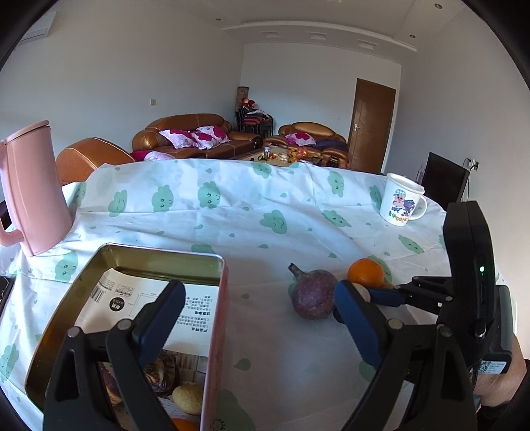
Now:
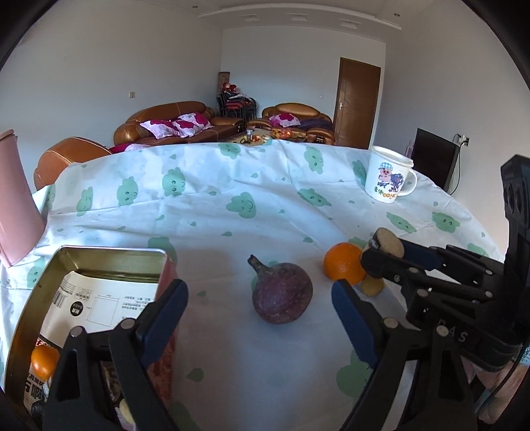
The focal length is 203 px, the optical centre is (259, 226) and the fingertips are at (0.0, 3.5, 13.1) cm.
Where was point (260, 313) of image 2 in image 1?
[299, 309]
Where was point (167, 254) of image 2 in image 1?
[223, 259]
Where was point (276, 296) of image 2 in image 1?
[313, 292]
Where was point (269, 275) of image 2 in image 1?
[306, 277]
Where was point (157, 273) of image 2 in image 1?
[205, 276]
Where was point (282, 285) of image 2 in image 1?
[318, 284]
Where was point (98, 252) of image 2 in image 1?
[144, 252]
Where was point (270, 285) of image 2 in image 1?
[308, 285]
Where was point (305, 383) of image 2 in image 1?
[335, 371]
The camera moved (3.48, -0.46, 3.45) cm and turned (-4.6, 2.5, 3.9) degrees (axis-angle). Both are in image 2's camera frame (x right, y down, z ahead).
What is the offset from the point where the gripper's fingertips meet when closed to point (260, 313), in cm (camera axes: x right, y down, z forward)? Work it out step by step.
Same point in image 1: (299, 309)
Lens distortion: too large to triangulate
Depth by eye ≈ 14.0 cm
Right of the camera ≈ 0.1 cm
Down from the camera ≈ 6.4 cm
From the fingertips = (right, down, depth) - fingertips = (0.1, 6.4, 14.0) - (0.0, 3.5, 13.1) = (0.1, 2.9, 0.9) cm
Between the fingers? no
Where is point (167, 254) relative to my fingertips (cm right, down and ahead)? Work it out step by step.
Same point in image 1: (223, 259)
Lens distortion: too large to triangulate
Depth by eye ≈ 14.9 cm
Right of the camera ≈ -7.4 cm
Down from the camera ≈ 2.2 cm
From the fingertips = (right, down, depth) - fingertips = (-7.4, 2.2, 14.9) - (0.0, 3.5, 13.1) = (-7.4, -1.3, 1.8) cm
Between the fingers? no
